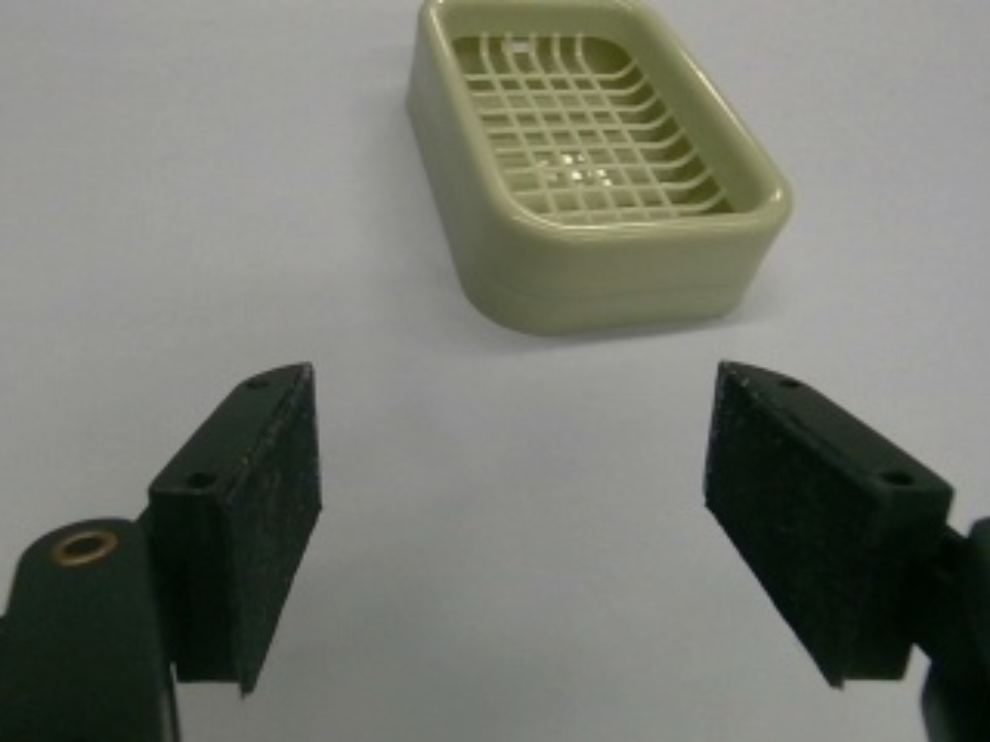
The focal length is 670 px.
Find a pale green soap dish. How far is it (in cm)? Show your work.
Location: (611, 193)
Endpoints: (428, 166), (774, 166)
Apparent size = 774 - 428 = 346 px
Physical size: about 9.7 cm
Distance = focal length * physical size / apparent size = 670 * 9.7 / 346 = 18.8 cm
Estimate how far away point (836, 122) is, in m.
0.256
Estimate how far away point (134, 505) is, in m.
0.142
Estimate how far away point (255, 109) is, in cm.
22.5
